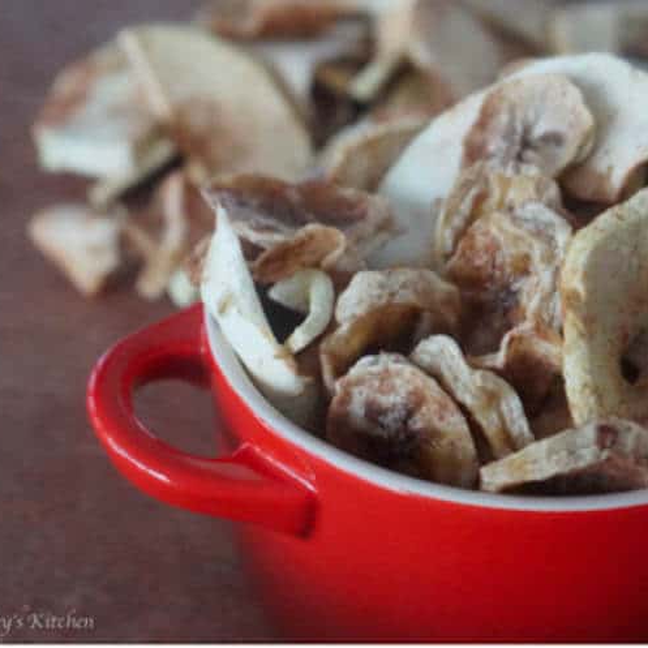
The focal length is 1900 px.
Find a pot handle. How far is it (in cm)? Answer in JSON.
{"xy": [174, 466], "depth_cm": 29.6}
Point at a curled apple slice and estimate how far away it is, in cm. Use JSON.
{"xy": [592, 171], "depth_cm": 31.8}
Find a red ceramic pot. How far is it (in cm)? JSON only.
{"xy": [459, 539], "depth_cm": 28.5}
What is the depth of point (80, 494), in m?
0.359
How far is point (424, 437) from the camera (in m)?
0.288
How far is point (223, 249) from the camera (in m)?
0.300
